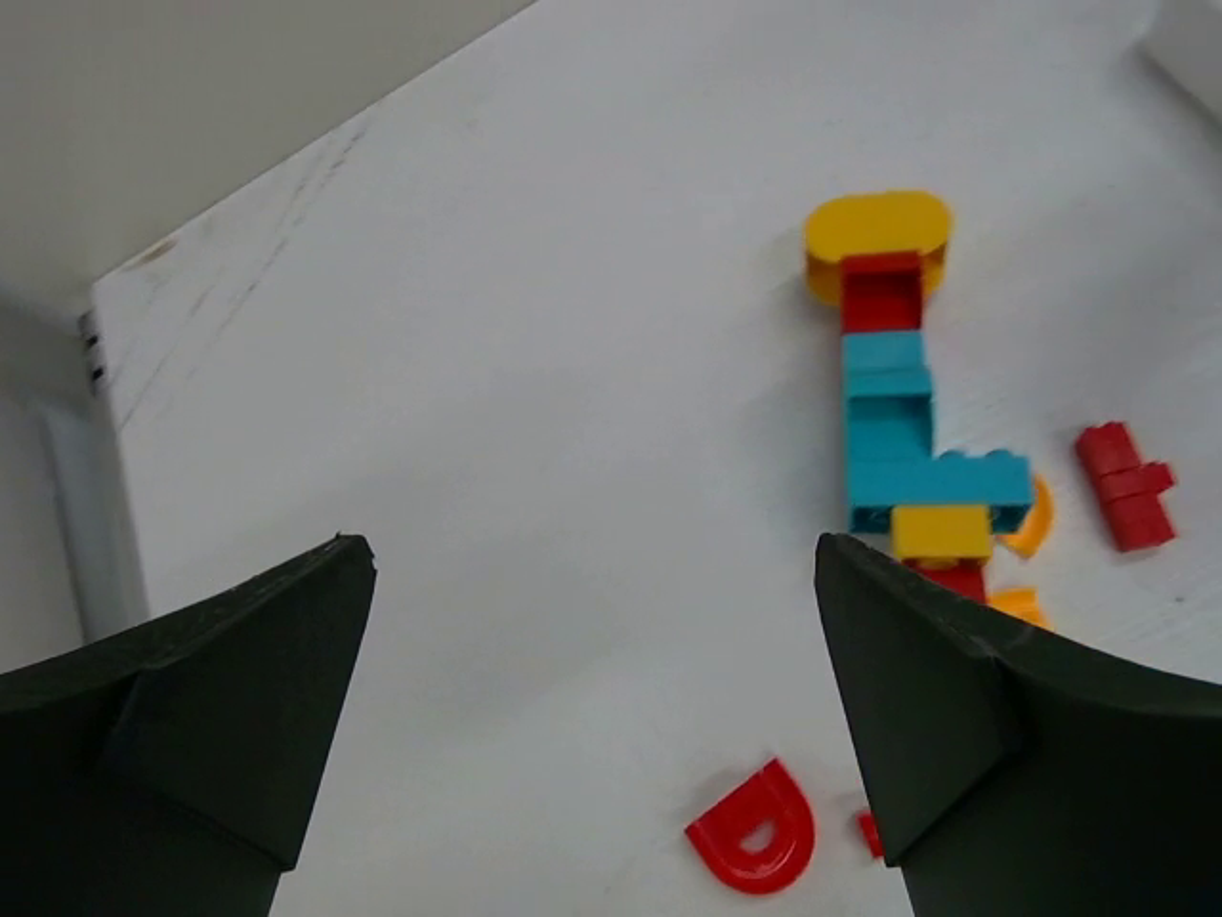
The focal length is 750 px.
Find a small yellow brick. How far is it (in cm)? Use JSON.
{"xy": [927, 533], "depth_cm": 26.3}
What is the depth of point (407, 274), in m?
0.440
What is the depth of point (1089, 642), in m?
0.293
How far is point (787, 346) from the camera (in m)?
0.364
